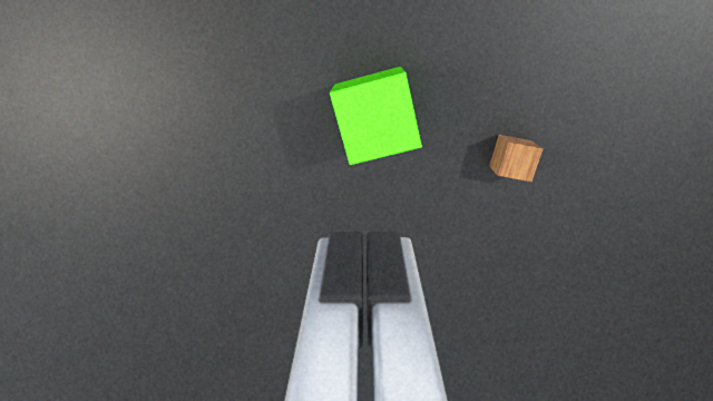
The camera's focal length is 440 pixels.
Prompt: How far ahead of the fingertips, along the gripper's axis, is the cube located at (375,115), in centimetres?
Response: 18.1 centimeters

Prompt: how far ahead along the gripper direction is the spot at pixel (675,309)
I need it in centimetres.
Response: 22.5 centimeters

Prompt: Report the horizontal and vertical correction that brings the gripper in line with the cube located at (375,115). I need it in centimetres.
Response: Right: 0.8 centimeters, up: 0.1 centimeters

